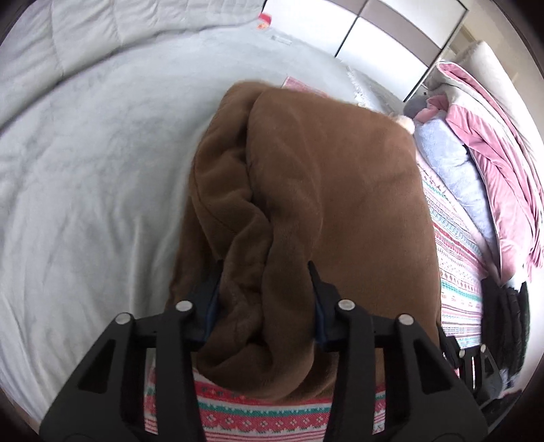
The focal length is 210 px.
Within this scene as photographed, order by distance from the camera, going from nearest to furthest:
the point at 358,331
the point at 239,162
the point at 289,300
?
the point at 358,331
the point at 289,300
the point at 239,162

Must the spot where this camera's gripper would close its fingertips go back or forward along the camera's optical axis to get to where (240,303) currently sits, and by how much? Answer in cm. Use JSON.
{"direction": "back", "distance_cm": 3.7}

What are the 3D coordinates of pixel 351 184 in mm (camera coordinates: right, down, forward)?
(86, -31, 191)

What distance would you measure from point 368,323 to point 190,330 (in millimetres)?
68

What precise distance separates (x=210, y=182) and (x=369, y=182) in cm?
15.8

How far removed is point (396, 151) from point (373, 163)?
0.179 feet

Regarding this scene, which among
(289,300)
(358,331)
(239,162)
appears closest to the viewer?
(358,331)

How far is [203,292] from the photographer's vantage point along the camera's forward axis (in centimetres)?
8.9

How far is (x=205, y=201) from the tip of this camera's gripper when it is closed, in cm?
6.1

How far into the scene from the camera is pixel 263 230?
0.394ft

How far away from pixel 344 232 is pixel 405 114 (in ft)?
2.043

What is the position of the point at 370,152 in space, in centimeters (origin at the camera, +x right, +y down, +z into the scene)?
(12.0, -7.2, 20.7)

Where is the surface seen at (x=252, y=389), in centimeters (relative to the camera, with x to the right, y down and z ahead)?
(-0.6, 7.9, 7.0)

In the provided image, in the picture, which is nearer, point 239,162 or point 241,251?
point 241,251

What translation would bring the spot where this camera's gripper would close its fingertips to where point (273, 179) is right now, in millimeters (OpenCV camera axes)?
(6, -59, 7)

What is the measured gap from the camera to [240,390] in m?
0.071

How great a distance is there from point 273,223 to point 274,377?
3.31 inches

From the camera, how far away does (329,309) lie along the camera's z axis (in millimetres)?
78

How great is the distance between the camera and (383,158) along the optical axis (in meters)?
0.209

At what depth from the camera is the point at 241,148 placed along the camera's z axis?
0.172 metres

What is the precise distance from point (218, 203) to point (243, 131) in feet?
0.273

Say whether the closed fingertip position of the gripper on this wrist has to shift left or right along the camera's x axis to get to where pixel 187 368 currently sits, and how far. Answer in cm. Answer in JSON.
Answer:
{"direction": "left", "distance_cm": 2.4}

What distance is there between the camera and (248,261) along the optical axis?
110 mm

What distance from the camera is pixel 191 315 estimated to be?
73 mm

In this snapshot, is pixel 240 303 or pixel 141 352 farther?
pixel 240 303

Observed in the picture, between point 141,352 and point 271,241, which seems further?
point 271,241

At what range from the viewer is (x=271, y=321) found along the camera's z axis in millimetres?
87
